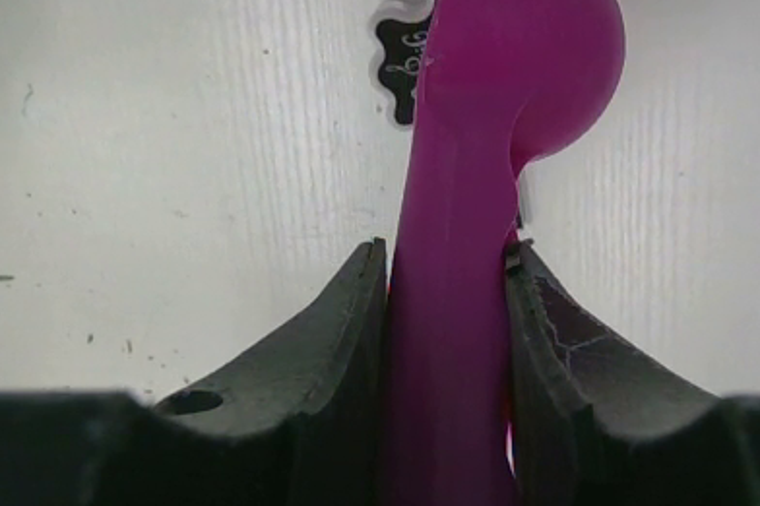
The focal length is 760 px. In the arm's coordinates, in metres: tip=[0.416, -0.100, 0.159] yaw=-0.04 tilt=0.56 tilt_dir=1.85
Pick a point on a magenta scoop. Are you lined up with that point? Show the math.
Magenta scoop: at (524, 55)
Going straight down, the gripper lands at: (448, 258)
Error right in the picture ≈ 0.011 m
Error up in the picture ≈ 0.034 m
Picture right, in the arm's axes = (cos(yaw), sin(yaw)) = (cos(-0.04), sin(-0.04)) = (0.999, -0.040)
Picture up, in the arm's axes = (-sin(yaw), cos(yaw)) = (0.040, 0.999)
Move = error right * picture right + error up * picture up = 0.011 * (0.999, -0.040) + 0.034 * (0.040, 0.999) = (0.012, 0.034) m
Goal = tip + move = (0.416, -0.100) + (0.012, 0.034) = (0.428, -0.066) m
Distance to move = sqrt(0.012^2 + 0.034^2) = 0.036 m
Lined up (within 0.02 m)? 0.036 >= 0.02, so no
